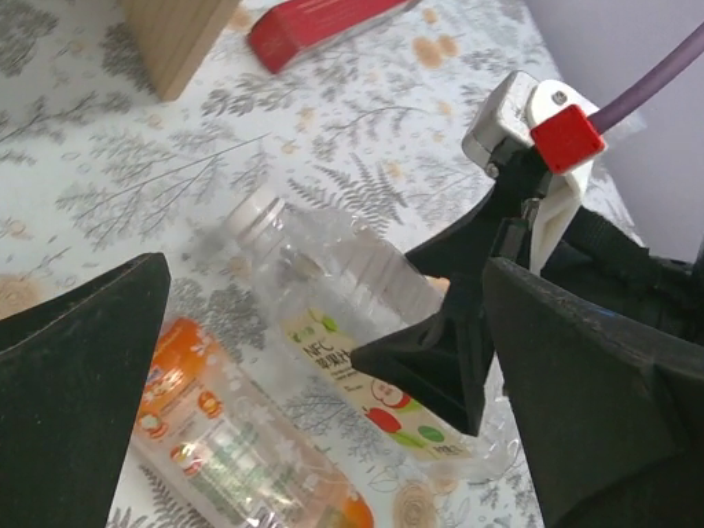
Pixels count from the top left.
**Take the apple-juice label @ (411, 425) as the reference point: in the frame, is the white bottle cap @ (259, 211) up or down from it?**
Up.

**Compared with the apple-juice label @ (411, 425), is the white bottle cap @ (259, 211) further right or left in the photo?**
Left.

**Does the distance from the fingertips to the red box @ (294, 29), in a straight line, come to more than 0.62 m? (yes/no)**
No.

